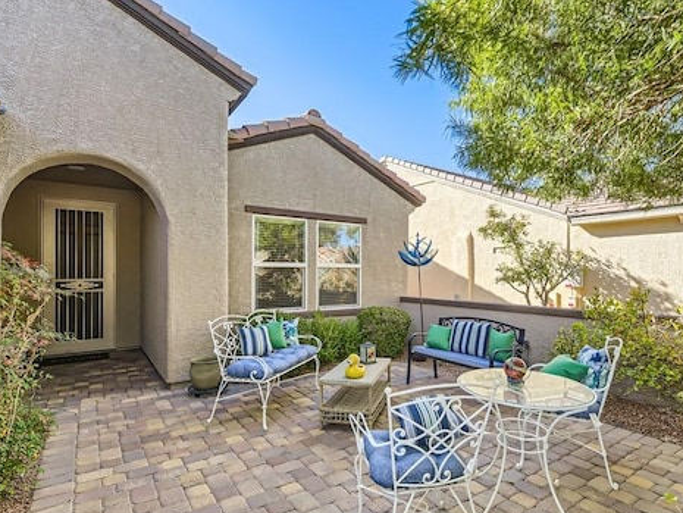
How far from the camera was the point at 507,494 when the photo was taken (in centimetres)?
310

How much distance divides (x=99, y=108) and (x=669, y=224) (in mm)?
11485

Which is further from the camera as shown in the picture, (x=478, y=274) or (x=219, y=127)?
(x=478, y=274)

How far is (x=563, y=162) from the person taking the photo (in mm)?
3487

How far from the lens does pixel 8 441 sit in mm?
3560

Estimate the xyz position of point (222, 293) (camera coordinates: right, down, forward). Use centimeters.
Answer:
(-196, 65, 661)

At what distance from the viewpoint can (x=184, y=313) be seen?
628 cm

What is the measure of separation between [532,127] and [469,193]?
9.28 m

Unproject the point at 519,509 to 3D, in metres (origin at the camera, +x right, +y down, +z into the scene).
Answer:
(1.49, 2.11, 2.89)

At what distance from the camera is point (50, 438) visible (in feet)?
15.0

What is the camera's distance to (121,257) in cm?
881

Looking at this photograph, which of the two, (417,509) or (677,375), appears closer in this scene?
(417,509)

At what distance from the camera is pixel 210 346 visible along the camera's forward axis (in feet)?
21.4

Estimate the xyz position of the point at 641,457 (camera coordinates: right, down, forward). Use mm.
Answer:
(3194, 2145, 3585)

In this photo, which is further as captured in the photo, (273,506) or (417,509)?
(273,506)

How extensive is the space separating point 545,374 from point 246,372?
3657 mm

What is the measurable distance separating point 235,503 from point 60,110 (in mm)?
5508

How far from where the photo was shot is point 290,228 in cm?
792

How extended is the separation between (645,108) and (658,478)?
341 cm

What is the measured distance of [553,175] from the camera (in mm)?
3722

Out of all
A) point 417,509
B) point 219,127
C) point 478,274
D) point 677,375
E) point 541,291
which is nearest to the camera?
point 417,509

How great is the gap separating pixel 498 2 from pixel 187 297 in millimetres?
5637

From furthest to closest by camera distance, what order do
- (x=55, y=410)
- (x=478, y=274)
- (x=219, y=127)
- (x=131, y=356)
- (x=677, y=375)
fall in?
(x=478, y=274) > (x=131, y=356) > (x=219, y=127) > (x=55, y=410) > (x=677, y=375)
